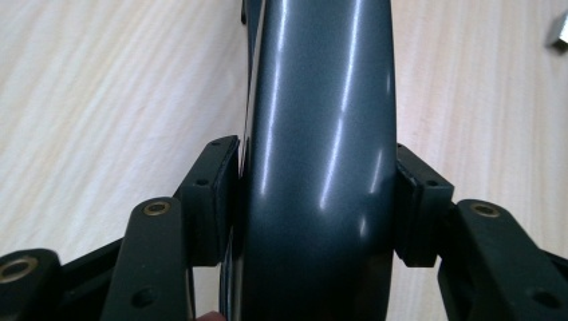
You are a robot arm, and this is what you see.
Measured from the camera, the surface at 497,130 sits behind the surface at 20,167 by 48 mm.
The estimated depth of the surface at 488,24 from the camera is 208 mm.
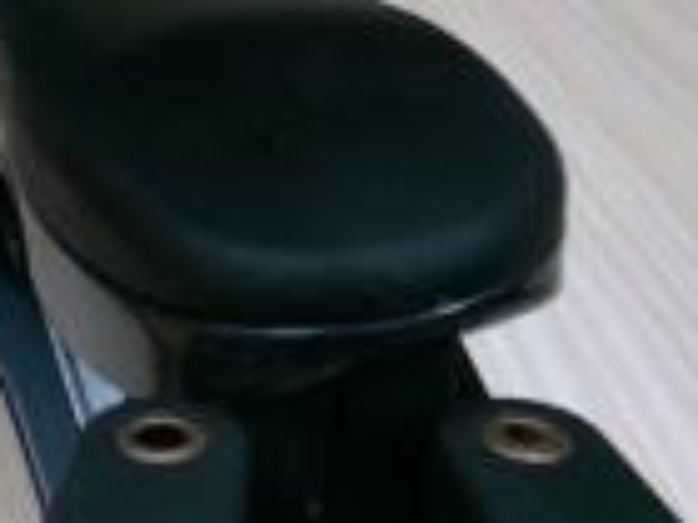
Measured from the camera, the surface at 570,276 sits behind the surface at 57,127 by 196 mm.
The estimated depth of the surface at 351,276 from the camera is 83 mm.
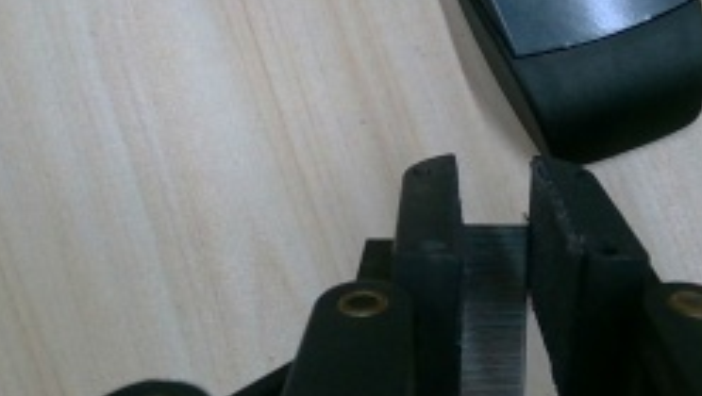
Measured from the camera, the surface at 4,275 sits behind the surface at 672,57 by 25 mm.
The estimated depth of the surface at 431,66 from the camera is 143 mm.
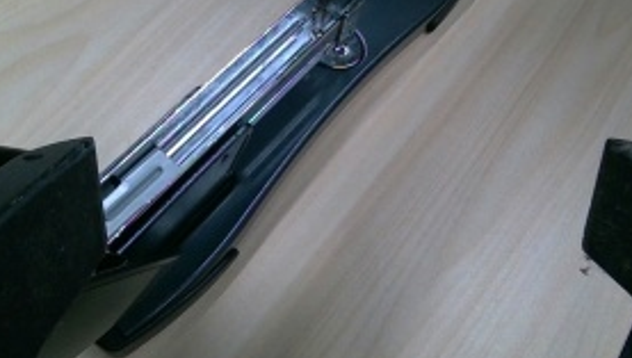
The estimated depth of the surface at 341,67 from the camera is 193 mm.
